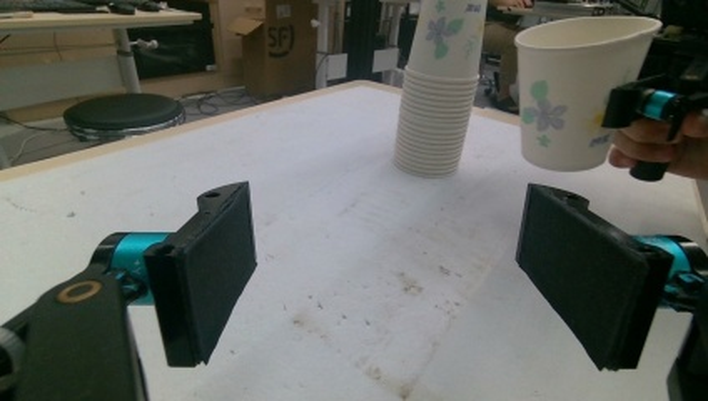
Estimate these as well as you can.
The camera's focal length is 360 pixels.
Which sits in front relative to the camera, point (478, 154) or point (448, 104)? Point (448, 104).
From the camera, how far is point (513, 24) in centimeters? 276.4cm.
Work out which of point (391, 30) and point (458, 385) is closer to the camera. Point (458, 385).
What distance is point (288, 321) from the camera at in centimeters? 20.7cm.
